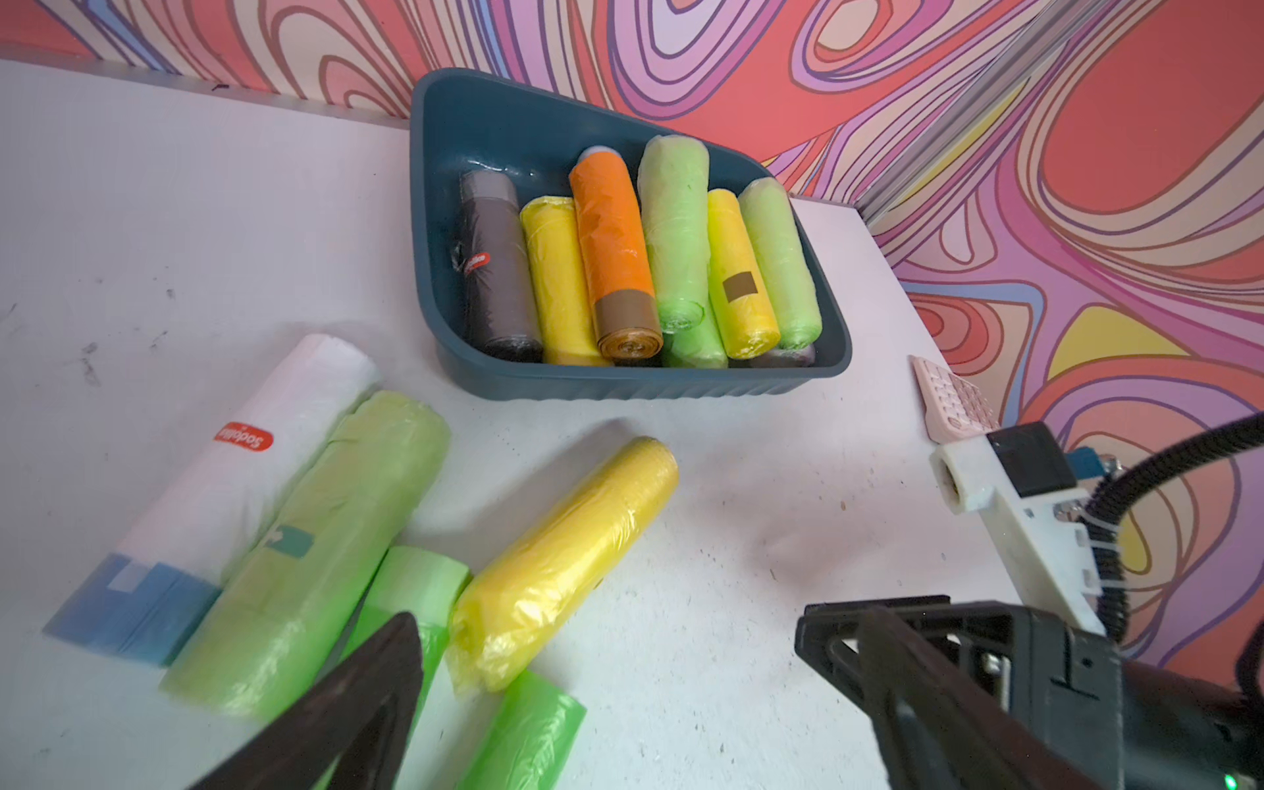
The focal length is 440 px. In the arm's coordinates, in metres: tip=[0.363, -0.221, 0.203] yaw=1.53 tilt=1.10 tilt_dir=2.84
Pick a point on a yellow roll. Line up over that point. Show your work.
Yellow roll: pixel (520, 599)
Where the gripper would land: (501, 665)
Gap right in the image ~ 0.005 m
Gap up in the image ~ 0.026 m
Image right, in the arm's axes = (cos(yaw), sin(yaw)) = (cos(1.53), sin(1.53)) = (0.041, 0.999)
Image up, in the arm's axes = (-sin(yaw), cos(yaw)) = (-0.999, 0.041)
Move = gap right * image right + gap up * image up = 0.005 * (0.041, 0.999) + 0.026 * (-0.999, 0.041) = (-0.026, 0.006) m
Goal = tip + move = (0.363, -0.221) + (-0.026, 0.006) = (0.337, -0.215) m
Length of the move = sqrt((-0.026)**2 + 0.006**2) = 0.027 m
Lined up before moving (within 0.02 m)? 0.027 >= 0.02, so no
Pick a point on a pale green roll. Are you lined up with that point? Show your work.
Pale green roll: pixel (765, 201)
Where the gripper would land: (501, 665)
Gap right in the image ~ 0.171 m
Gap up in the image ~ 0.338 m
Image right, in the arm's axes = (cos(yaw), sin(yaw)) = (cos(1.53), sin(1.53)) = (0.041, 0.999)
Image up, in the arm's axes = (-sin(yaw), cos(yaw)) = (-0.999, 0.041)
Move = gap right * image right + gap up * image up = 0.171 * (0.041, 0.999) + 0.338 * (-0.999, 0.041) = (-0.331, 0.185) m
Goal = tip + move = (0.363, -0.221) + (-0.331, 0.185) = (0.032, -0.036) m
Length of the move = sqrt((-0.331)**2 + 0.185**2) = 0.379 m
Lined up (within 0.02 m)? 0.379 >= 0.02, so no
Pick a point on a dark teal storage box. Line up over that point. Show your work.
Dark teal storage box: pixel (489, 122)
Where the gripper would land: (501, 665)
Gap right in the image ~ -0.067 m
Gap up in the image ~ 0.357 m
Image right, in the arm's axes = (cos(yaw), sin(yaw)) = (cos(1.53), sin(1.53)) = (0.041, 0.999)
Image up, in the arm's axes = (-sin(yaw), cos(yaw)) = (-0.999, 0.041)
Move = gap right * image right + gap up * image up = -0.067 * (0.041, 0.999) + 0.357 * (-0.999, 0.041) = (-0.359, -0.052) m
Goal = tip + move = (0.363, -0.221) + (-0.359, -0.052) = (0.004, -0.273) m
Length of the move = sqrt((-0.359)**2 + (-0.052)**2) = 0.363 m
Lined up before moving (within 0.02 m)? 0.363 >= 0.02, so no
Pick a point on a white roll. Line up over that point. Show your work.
White roll: pixel (133, 613)
Where the gripper would land: (501, 665)
Gap right in the image ~ -0.136 m
Gap up in the image ~ 0.015 m
Image right, in the arm's axes = (cos(yaw), sin(yaw)) = (cos(1.53), sin(1.53)) = (0.041, 0.999)
Image up, in the arm's axes = (-sin(yaw), cos(yaw)) = (-0.999, 0.041)
Move = gap right * image right + gap up * image up = -0.136 * (0.041, 0.999) + 0.015 * (-0.999, 0.041) = (-0.021, -0.135) m
Goal = tip + move = (0.363, -0.221) + (-0.021, -0.135) = (0.342, -0.356) m
Length of the move = sqrt((-0.021)**2 + (-0.135)**2) = 0.137 m
Lined up before moving (within 0.02 m)? 0.137 >= 0.02, so no
